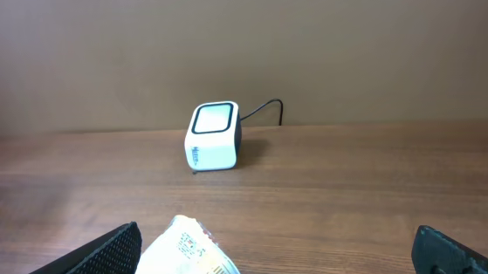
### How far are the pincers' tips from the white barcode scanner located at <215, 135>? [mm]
408 millimeters

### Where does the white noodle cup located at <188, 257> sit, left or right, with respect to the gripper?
left

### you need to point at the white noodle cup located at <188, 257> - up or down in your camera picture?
down

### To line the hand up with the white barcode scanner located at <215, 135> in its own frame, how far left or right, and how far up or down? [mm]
109 millimeters left; 133 millimeters down

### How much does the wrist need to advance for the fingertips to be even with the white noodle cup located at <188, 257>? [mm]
95 millimeters

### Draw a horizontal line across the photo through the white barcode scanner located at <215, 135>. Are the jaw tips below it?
yes

